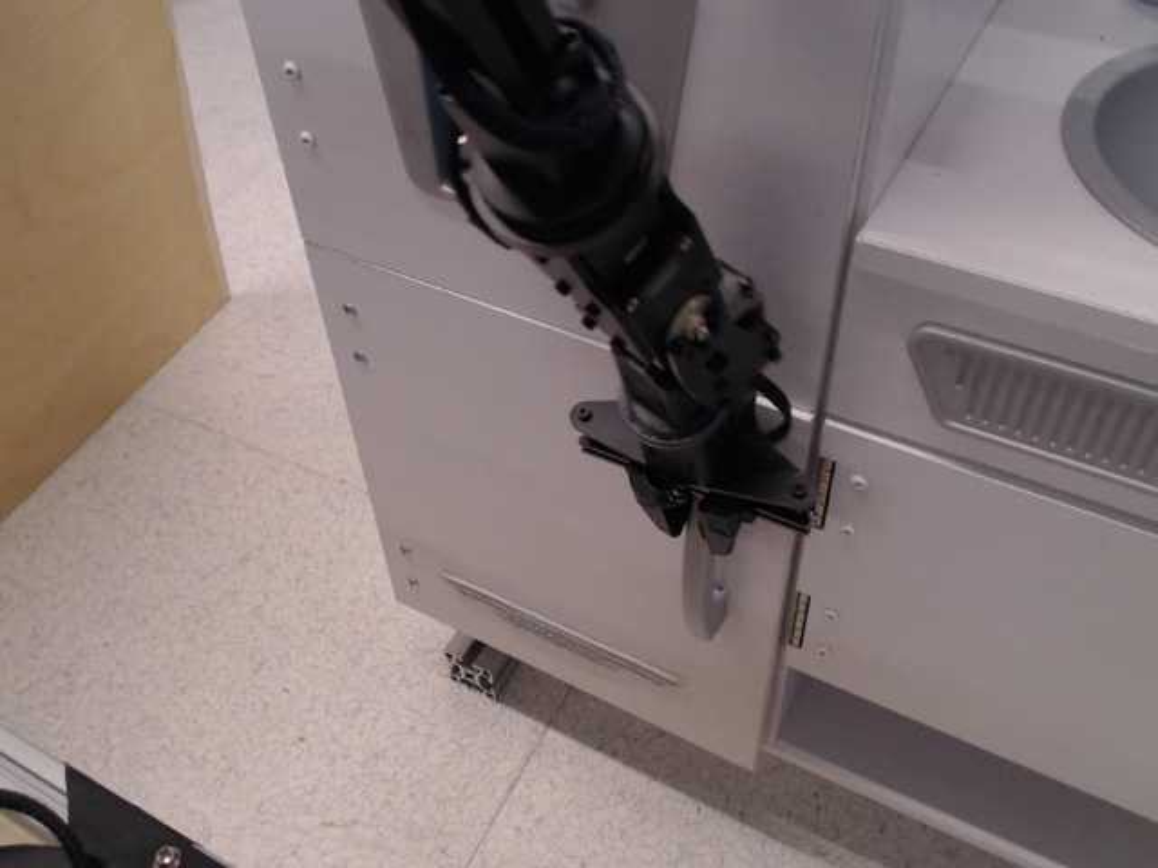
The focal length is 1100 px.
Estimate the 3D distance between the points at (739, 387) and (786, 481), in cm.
6.0
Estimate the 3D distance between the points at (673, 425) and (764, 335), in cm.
4.4
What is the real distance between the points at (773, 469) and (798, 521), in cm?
2.4
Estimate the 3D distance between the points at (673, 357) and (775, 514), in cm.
12.4
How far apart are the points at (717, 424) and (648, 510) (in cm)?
9.3
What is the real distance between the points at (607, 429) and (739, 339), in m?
0.104
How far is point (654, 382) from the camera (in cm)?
35.2
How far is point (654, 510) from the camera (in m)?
0.458
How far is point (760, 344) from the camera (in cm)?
35.6
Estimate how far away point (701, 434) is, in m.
0.375
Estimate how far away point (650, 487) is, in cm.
43.9
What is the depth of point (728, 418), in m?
0.407
